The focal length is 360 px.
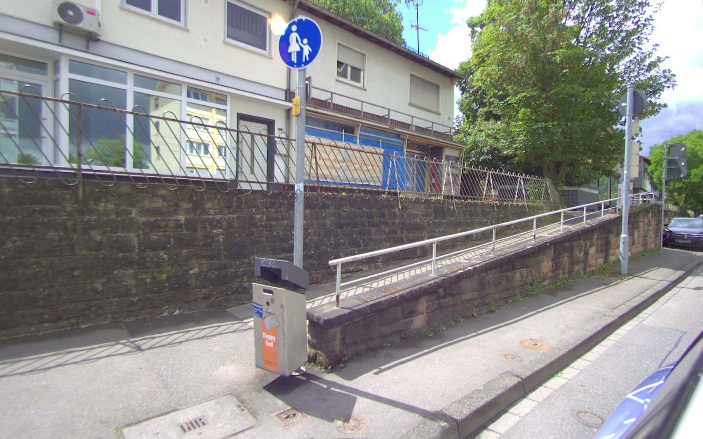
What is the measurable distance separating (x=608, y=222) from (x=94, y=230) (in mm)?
10873

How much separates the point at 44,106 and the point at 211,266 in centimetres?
677

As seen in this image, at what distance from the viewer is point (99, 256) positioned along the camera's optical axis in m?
4.12

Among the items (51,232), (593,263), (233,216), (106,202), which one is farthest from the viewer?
(593,263)

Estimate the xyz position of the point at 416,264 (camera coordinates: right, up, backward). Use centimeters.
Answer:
(136, -92, -701)

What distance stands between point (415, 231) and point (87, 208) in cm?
580

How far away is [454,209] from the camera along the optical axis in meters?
8.86

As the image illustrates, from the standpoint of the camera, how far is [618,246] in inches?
394

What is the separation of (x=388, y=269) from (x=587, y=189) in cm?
1993

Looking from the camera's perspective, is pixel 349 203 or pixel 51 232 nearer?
pixel 51 232

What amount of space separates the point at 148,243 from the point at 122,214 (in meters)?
0.44

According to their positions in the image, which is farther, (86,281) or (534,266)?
(534,266)

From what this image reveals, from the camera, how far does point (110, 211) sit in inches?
168

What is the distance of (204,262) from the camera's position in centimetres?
488

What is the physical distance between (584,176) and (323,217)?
1962cm

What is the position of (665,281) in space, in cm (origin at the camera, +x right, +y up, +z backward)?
(669, -134, -762)

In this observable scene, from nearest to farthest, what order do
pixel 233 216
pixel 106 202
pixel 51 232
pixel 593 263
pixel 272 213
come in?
pixel 51 232 → pixel 106 202 → pixel 233 216 → pixel 272 213 → pixel 593 263

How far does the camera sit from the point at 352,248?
6588 millimetres

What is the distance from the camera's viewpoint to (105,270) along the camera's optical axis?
4.15 meters

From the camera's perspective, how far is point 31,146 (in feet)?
26.9

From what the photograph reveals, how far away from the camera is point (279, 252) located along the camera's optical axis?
5656 millimetres

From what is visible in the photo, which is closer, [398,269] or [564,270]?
[398,269]

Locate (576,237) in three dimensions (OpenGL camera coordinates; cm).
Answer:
(473, -44, -749)
